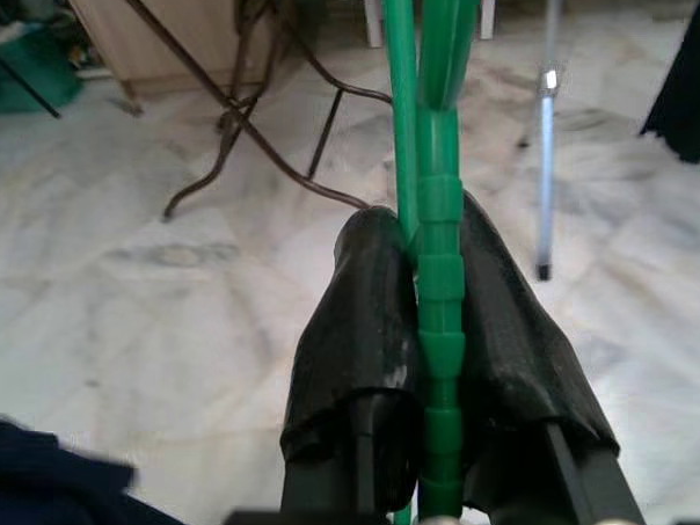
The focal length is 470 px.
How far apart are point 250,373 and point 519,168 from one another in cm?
79.9

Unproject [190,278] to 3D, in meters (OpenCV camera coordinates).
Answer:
(-0.363, 0.037, 1.060)

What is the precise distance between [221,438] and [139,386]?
210 mm

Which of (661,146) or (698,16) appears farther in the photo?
(661,146)

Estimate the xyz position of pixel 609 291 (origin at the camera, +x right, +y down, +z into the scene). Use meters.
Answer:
(0.495, 0.056, 0.890)

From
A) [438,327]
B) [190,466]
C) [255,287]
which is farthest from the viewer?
[255,287]

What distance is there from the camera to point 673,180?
1045mm

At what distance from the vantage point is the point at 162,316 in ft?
3.269

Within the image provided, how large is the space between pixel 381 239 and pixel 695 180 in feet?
4.077

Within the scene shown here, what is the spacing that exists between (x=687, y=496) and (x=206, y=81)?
1038 mm

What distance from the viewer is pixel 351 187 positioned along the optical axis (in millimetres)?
1197

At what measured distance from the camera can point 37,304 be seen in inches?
42.28

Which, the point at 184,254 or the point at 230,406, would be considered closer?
the point at 230,406

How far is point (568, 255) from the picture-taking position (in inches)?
37.61

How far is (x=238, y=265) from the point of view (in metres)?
1.067

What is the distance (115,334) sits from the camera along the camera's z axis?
983 mm

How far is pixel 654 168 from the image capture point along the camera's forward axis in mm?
1079

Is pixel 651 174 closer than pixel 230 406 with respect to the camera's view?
No

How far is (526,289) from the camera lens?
67 mm

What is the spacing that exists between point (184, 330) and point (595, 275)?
83.3 cm

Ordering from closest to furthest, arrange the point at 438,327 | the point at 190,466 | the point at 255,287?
the point at 438,327, the point at 190,466, the point at 255,287

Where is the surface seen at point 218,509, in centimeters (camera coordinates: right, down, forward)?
(-21.2, 39.7, 74.9)

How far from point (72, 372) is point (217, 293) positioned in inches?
12.64
